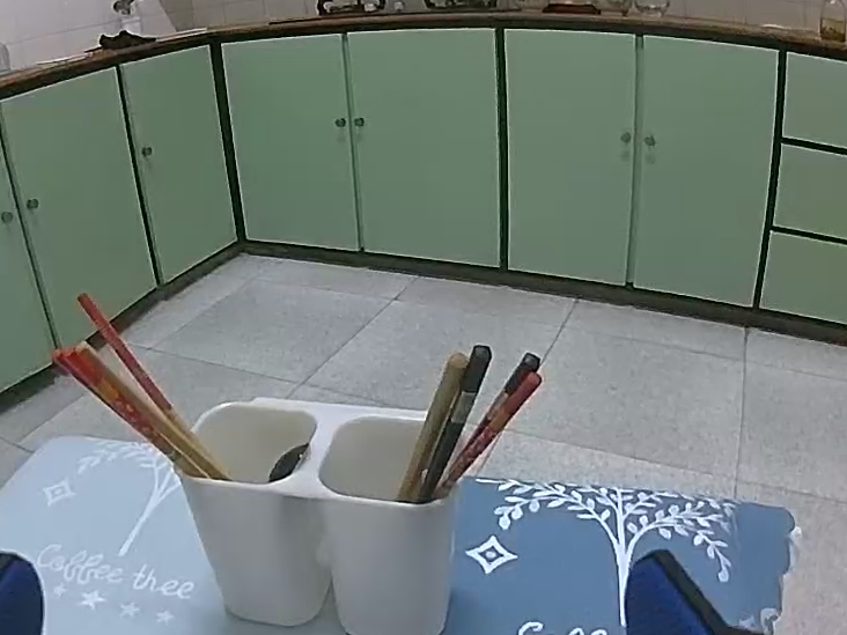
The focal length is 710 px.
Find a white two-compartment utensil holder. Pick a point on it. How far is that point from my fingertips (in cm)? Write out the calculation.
Where the fingertips would meet: pixel (341, 560), depth ≈ 12.9 cm
White two-compartment utensil holder: pixel (334, 524), depth ≈ 36.1 cm
Ahead = object depth - fingertip depth = 36.1 - 12.9 = 23.2 cm
Right of the fingertips ≈ -0.1 cm
Down from the fingertips ≈ 4.6 cm
Total distance = sqrt(ahead^2 + right^2 + down^2) = sqrt(23.2^2 + (-0.1)^2 + 4.6^2) = 23.7 cm
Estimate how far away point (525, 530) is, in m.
0.48
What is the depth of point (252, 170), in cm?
232.1
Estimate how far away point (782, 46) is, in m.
1.33
